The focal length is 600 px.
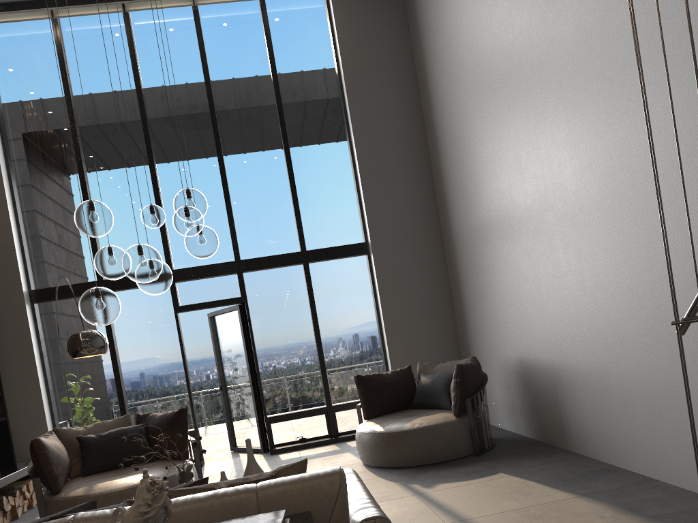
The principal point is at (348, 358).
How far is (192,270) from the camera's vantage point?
7.57 metres

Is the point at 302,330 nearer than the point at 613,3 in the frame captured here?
No

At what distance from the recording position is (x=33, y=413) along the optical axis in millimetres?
7194

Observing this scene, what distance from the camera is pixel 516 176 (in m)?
5.40

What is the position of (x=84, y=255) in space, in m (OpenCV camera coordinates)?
(-3.32, -1.30, 7.51)

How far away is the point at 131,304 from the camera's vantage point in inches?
299

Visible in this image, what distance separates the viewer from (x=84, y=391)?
7.53 metres

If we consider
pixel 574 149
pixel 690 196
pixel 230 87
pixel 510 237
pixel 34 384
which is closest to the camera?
pixel 690 196

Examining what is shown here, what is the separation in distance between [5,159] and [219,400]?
6.16 metres

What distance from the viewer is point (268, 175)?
7.78 m

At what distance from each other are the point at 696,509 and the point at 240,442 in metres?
5.96

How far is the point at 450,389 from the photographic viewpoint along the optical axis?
6081 mm

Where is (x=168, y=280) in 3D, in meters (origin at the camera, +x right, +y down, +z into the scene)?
(-1.18, -0.51, 3.91)

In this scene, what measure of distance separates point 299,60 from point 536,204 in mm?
4366

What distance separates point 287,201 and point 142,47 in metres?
2.63

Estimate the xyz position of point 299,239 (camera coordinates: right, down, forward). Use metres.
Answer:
(-0.64, -1.55, 7.74)

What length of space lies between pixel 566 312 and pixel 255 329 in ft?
13.6

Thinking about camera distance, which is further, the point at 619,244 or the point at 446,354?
the point at 446,354

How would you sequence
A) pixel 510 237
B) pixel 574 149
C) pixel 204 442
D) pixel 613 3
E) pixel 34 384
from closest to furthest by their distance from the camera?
pixel 613 3 → pixel 574 149 → pixel 510 237 → pixel 34 384 → pixel 204 442

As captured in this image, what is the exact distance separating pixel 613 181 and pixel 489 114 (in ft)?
7.11

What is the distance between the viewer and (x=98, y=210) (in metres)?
3.79

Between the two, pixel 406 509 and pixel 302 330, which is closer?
pixel 406 509

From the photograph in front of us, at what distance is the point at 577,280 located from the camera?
466 cm
